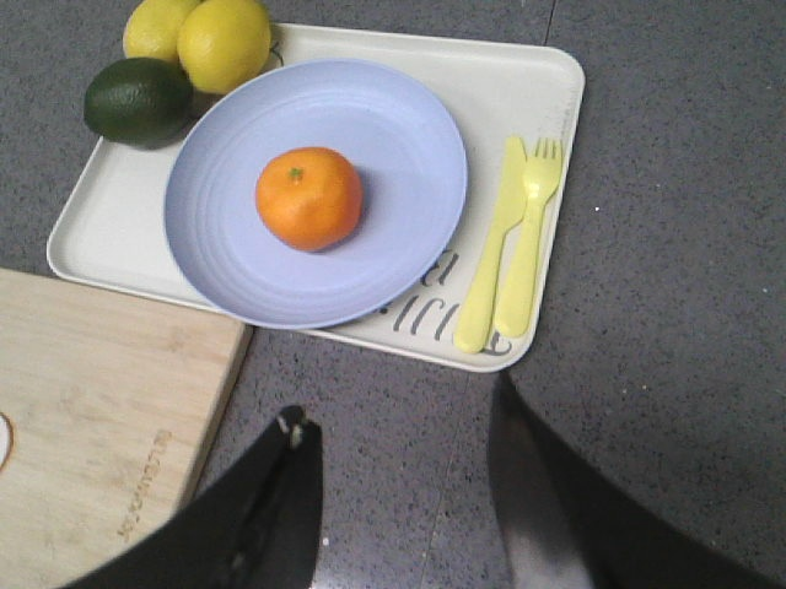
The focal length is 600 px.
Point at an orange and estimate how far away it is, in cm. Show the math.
Position in the image: (310, 190)
Edges: (259, 215), (359, 181)
Size in the image = sqrt((359 - 259)^2 + (215 - 181)^2) = 106 px
Real size: about 7.2 cm
Distance = focal length * real size / size in the image = 600 * 7.2 / 106 = 40.8 cm
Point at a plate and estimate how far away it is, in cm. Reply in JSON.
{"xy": [356, 107], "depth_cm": 49.5}
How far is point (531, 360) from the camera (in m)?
0.397
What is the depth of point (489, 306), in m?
0.412
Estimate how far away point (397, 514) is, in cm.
37.3
